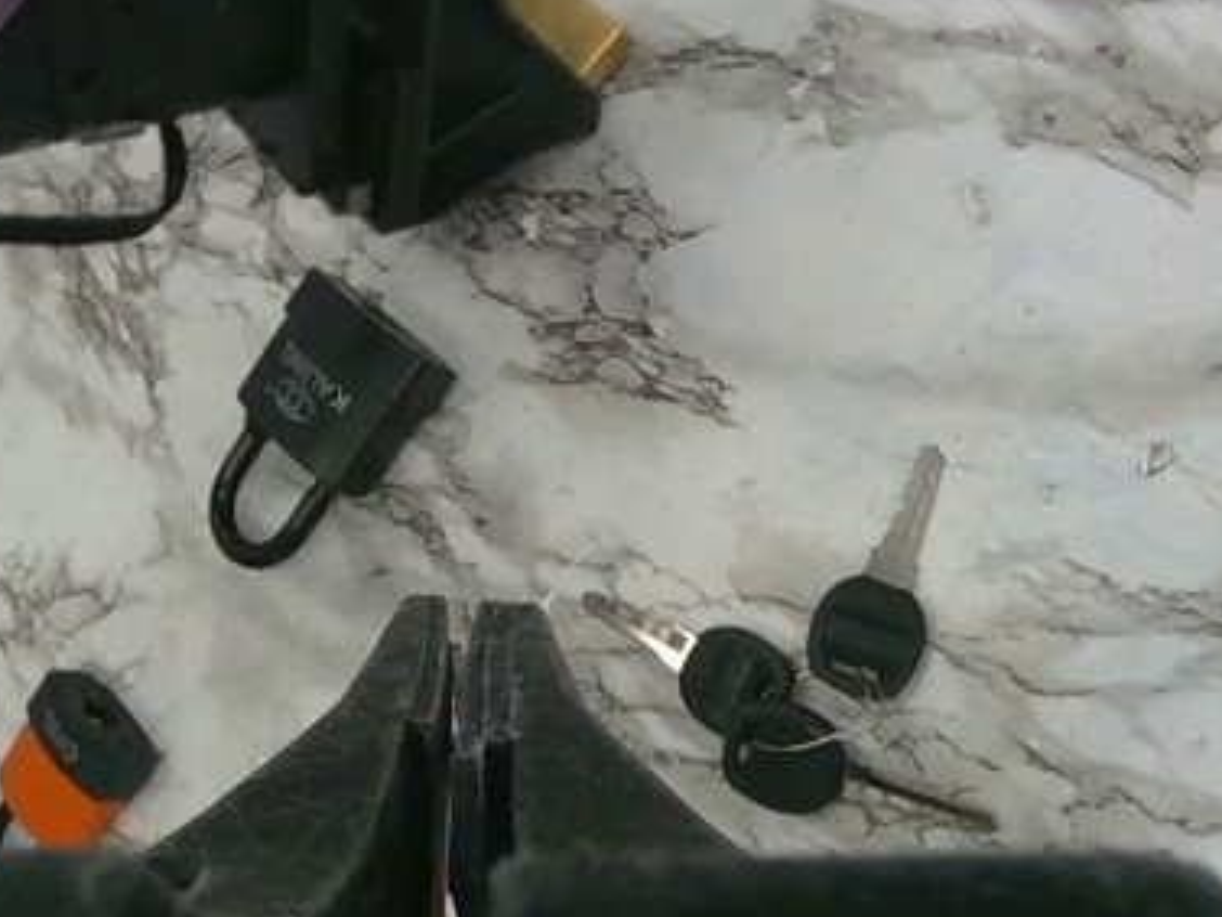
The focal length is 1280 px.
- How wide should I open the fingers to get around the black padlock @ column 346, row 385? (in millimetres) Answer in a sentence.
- The span of the black padlock @ column 346, row 385 from edge to edge is 51 millimetres.
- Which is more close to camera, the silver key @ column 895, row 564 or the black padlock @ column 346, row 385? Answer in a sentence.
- Of the black padlock @ column 346, row 385 and the silver key @ column 895, row 564, the one nearer the lens is the silver key.
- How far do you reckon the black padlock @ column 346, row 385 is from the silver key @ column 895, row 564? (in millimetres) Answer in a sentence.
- The real-world distance between the black padlock @ column 346, row 385 and the silver key @ column 895, row 564 is approximately 159 millimetres.
